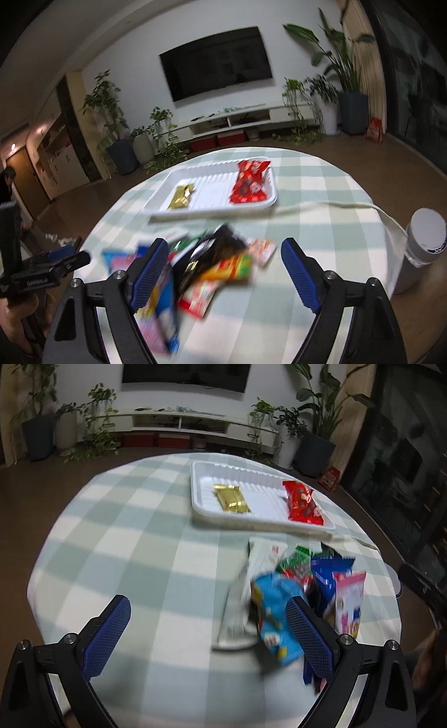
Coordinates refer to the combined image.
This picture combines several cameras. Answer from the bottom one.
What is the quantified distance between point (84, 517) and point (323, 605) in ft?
1.150

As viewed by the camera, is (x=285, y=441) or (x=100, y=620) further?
(x=285, y=441)

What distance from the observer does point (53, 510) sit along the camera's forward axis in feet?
3.055

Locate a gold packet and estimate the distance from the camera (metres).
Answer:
(231, 498), 0.343 metres

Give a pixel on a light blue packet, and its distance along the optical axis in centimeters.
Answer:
[278,618], 14.6 centimeters

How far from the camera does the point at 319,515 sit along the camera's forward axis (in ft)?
1.232

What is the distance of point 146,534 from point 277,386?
235.8 cm

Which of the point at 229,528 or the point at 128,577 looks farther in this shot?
the point at 229,528

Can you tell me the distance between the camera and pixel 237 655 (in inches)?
6.64

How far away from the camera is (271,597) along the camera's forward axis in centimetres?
15.3

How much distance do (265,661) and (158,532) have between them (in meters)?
0.216

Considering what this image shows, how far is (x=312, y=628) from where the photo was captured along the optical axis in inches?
3.08

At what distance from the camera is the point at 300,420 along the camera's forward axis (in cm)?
192.4

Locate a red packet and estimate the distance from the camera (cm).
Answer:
(302, 502), 38.0 cm

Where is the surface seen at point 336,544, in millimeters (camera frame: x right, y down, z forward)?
(233, -4, 347)

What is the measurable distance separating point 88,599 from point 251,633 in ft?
0.571

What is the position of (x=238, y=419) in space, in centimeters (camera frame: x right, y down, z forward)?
(19.4, -143.1, 185.9)

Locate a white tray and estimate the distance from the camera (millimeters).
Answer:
(210,512), 276 millimeters

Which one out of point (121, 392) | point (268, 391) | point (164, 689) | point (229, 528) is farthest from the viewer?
point (268, 391)

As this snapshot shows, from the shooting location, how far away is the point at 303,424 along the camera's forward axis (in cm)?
190.2

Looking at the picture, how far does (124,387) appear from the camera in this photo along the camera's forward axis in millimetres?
1347
